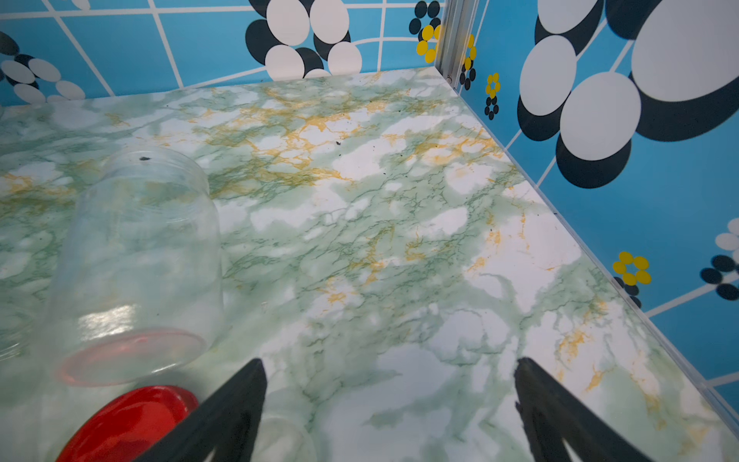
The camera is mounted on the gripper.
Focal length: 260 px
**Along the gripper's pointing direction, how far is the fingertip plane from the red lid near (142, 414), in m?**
I'd say 0.020 m.

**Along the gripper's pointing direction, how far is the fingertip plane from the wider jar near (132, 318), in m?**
I'd say 0.033 m.

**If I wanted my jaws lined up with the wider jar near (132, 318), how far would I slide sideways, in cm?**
That's 12.8 cm to the left.

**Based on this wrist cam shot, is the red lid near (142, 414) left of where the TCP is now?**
Yes.

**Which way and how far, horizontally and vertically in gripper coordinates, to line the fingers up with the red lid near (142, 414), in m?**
Go 0.134 m to the left and 0.062 m down.

